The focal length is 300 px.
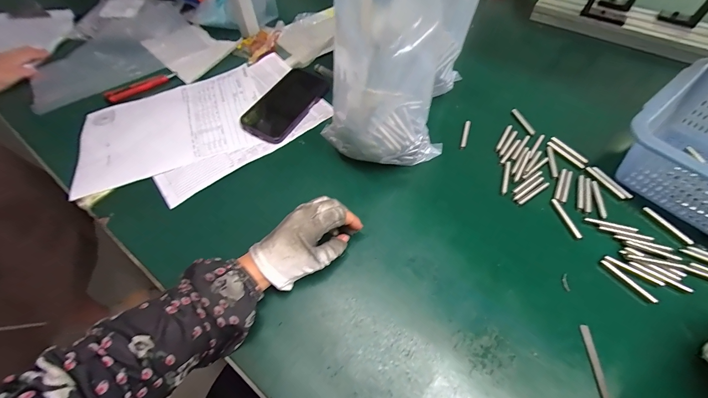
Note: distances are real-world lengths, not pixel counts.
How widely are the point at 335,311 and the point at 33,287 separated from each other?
1.957 feet

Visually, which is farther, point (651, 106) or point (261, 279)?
point (651, 106)

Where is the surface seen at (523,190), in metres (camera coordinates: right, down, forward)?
(0.232, -0.012, 0.405)

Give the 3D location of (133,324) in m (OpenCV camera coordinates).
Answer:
(-0.196, 0.111, 0.263)

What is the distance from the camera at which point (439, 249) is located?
363mm

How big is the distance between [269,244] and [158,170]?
253 millimetres

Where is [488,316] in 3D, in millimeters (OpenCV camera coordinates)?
(144, 126, 319)

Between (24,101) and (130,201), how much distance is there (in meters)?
0.43

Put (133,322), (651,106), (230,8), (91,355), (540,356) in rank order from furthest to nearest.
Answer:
1. (230,8)
2. (651,106)
3. (540,356)
4. (133,322)
5. (91,355)

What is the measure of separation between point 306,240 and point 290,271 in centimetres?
3.7

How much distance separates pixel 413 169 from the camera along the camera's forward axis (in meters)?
0.44

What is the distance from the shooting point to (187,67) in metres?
0.61

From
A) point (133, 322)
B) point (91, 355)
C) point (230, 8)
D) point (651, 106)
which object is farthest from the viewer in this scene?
point (230, 8)

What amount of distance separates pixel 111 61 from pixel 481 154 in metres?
0.74

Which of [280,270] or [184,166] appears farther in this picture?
[184,166]

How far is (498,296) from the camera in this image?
1.079 ft

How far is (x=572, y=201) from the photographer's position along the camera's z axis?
39.4 cm

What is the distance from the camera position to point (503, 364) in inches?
11.59

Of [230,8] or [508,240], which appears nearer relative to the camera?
[508,240]

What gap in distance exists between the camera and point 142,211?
0.41m

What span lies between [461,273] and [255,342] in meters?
0.24

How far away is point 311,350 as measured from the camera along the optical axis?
0.31 metres

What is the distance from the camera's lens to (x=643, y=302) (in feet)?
1.07
